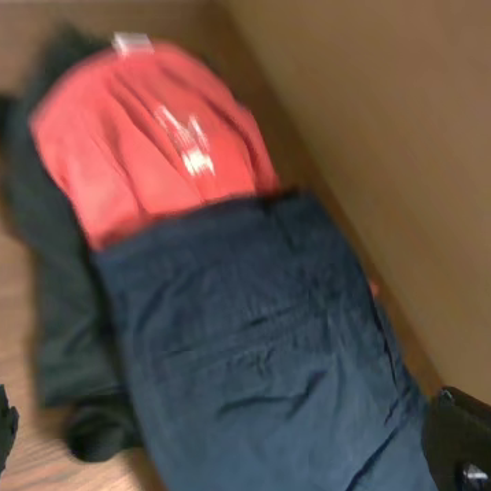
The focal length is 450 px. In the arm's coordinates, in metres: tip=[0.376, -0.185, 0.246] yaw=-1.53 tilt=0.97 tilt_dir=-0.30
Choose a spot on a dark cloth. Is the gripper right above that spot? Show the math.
Dark cloth: pixel (280, 402)
Going straight down, the gripper lands at: (53, 444)
Offset right in the image: about 0.149 m
Offset up in the image: about 0.032 m
Image right, in the arm's axes = (cos(yaw), sin(yaw)) = (cos(-1.53), sin(-1.53)) = (0.041, -0.999)
Image up, in the arm's axes = (-sin(yaw), cos(yaw)) = (0.999, 0.041)
Move = offset right * image right + offset up * image up = 0.149 * (0.041, -0.999) + 0.032 * (0.999, 0.041) = (0.038, -0.148) m
New position = tip + move = (0.376, -0.185) + (0.038, -0.148) = (0.414, -0.333) m
Distance to move = sqrt(0.038^2 + (-0.148)^2) = 0.153 m
Lined up (within 0.02 m)? 0.153 >= 0.02, so no
